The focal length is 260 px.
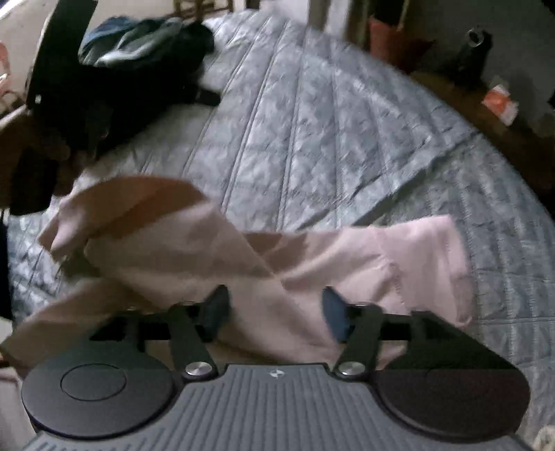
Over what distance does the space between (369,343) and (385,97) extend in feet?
1.164

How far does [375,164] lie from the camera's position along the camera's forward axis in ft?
0.812

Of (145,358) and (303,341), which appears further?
(303,341)

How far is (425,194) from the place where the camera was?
233 millimetres

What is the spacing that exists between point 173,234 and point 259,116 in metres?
0.192

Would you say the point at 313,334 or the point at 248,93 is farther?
the point at 248,93

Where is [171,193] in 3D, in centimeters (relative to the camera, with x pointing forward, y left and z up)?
(16.2, 6.8, 2.7)

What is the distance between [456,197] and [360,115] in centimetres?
15.2

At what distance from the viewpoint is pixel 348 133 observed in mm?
269

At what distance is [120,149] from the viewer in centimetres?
26.5

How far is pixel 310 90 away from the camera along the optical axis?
1.014 ft

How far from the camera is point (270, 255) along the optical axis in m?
0.174

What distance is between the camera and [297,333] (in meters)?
0.146

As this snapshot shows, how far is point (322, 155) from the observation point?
0.252 meters

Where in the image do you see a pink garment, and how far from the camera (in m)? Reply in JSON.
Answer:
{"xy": [277, 256], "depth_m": 0.175}

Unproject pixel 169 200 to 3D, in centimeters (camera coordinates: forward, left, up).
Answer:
(16.2, 6.9, 2.3)

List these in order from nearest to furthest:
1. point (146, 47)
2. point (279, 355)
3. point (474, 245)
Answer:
point (279, 355), point (474, 245), point (146, 47)

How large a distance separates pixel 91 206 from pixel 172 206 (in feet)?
0.213
